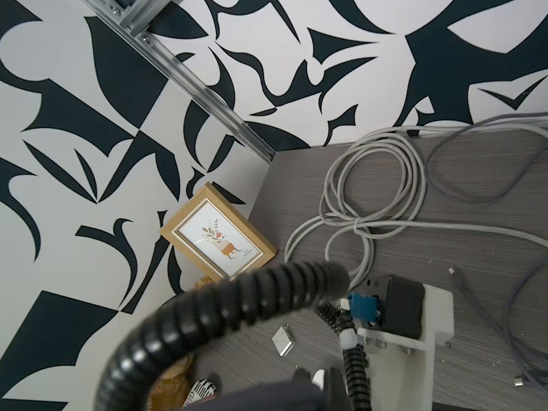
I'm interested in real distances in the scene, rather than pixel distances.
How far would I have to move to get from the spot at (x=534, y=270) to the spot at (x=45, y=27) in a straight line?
Somewhere around 82.2 cm.

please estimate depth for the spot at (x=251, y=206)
The spot at (x=251, y=206) sits about 87.4 cm away.

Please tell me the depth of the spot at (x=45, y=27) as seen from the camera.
58.8 cm or so.

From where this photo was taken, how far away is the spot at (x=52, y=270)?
Somewhere near 60.7 cm.

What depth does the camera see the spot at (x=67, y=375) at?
The camera is 62.7 cm from the spot at (x=67, y=375).

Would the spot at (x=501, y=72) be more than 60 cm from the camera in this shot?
nope

